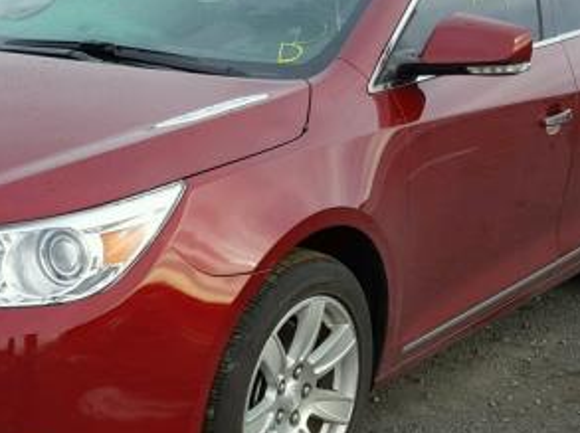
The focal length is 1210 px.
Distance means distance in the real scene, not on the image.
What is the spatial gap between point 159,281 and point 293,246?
451 millimetres

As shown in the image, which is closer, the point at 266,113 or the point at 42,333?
the point at 42,333

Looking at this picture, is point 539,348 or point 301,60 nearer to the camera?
point 301,60

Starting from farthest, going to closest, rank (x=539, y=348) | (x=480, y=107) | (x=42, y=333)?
(x=539, y=348), (x=480, y=107), (x=42, y=333)

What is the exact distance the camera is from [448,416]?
3948 millimetres

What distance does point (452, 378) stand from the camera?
14.1ft

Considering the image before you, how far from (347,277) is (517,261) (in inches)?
43.3

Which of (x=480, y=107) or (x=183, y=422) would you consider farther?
(x=480, y=107)

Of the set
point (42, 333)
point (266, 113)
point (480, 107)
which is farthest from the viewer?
point (480, 107)

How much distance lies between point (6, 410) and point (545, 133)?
87.6 inches

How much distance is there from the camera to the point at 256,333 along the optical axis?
2.75 meters

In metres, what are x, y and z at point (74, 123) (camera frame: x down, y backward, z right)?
(-0.22, -2.78, -0.50)

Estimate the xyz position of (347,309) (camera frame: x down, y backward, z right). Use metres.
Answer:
(0.24, -3.13, 0.15)

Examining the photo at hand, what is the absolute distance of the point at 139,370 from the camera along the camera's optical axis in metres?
2.51

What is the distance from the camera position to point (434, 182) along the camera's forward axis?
343 centimetres

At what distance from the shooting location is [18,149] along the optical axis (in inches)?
104

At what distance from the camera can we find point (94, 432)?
249 cm

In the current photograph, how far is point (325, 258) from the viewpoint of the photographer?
3.01 meters

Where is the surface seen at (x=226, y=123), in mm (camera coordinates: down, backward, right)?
(-216, -2811, -148)

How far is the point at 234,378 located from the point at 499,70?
4.03ft

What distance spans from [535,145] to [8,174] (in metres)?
1.98

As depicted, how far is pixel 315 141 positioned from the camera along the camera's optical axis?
9.80ft

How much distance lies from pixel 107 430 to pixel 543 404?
204 centimetres
